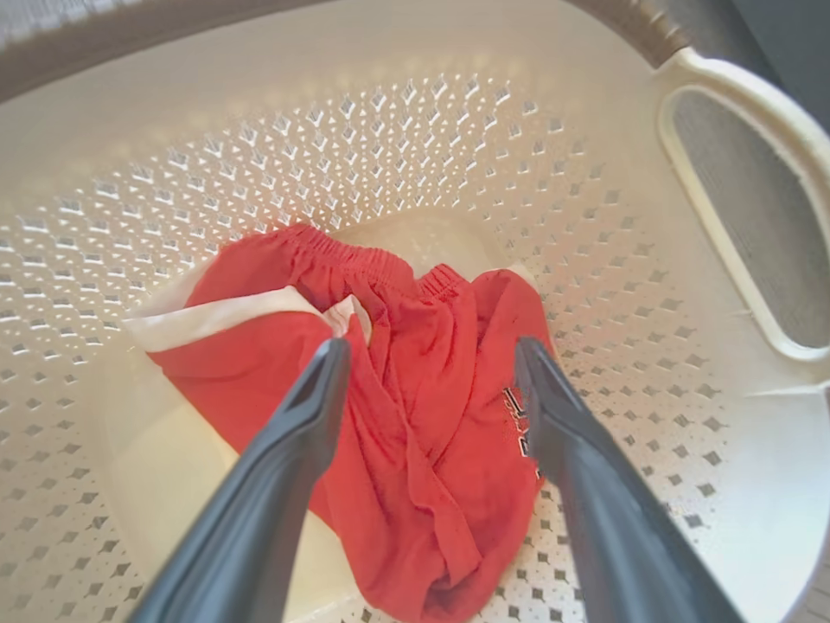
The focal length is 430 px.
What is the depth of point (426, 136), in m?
0.181
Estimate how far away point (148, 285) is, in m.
0.193
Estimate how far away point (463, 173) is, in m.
0.205
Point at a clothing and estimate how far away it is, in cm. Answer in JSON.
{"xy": [425, 490], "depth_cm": 18.1}
